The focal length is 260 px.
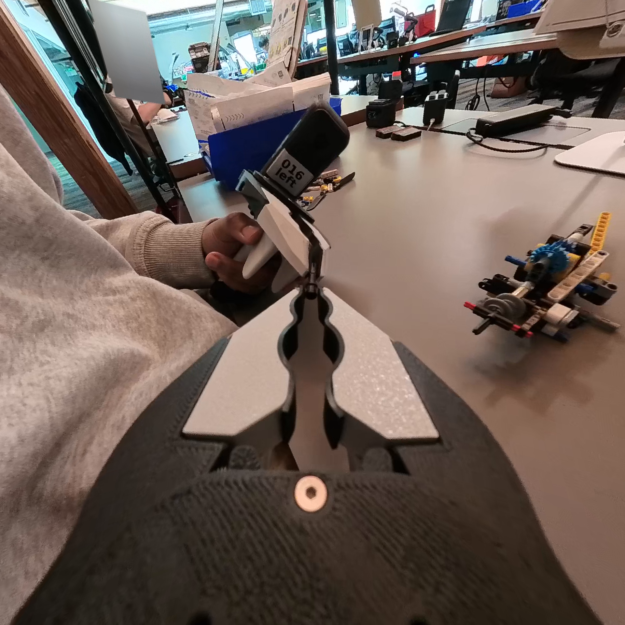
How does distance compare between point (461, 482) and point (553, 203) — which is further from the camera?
point (553, 203)

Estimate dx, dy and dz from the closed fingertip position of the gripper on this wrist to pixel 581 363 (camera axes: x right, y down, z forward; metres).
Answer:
(0.185, 0.049, 0.028)

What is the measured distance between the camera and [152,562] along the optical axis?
1.64 inches

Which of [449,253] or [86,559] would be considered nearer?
[86,559]

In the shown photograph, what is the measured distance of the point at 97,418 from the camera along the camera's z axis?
0.130 meters

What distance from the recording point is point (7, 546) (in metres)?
0.086

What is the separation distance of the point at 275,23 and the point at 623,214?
1.472 metres

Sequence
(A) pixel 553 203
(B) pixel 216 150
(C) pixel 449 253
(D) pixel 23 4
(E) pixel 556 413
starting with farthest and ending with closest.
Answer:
(D) pixel 23 4
(B) pixel 216 150
(A) pixel 553 203
(C) pixel 449 253
(E) pixel 556 413

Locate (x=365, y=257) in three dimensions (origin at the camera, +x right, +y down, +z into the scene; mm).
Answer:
(62, -64, 308)

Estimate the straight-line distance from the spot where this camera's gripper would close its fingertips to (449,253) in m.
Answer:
0.208

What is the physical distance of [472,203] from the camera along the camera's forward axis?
1.164ft

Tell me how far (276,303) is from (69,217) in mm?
184

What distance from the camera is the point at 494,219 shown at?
318mm

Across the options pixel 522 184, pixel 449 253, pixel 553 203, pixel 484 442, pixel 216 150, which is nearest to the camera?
pixel 484 442

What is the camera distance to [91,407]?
0.130 metres

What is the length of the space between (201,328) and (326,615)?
166mm

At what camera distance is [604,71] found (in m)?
1.415

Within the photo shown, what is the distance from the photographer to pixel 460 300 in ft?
0.781

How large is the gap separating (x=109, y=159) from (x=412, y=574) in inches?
198.54

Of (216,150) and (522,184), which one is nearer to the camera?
(522,184)

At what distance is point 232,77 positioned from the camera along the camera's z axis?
332.9cm

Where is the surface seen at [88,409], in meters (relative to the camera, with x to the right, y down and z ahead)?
(-0.109, 0.047, 0.128)

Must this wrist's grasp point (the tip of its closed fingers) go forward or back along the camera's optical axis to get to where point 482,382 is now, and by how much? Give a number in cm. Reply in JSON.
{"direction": "forward", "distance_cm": 2.9}

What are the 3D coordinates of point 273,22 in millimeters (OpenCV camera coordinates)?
(-165, -1236, 1118)

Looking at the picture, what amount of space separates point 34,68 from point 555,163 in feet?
6.530

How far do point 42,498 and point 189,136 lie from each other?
1.147 meters

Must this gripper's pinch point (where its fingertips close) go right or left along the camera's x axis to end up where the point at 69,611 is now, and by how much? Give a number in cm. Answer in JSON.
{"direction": "left", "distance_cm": 3.5}
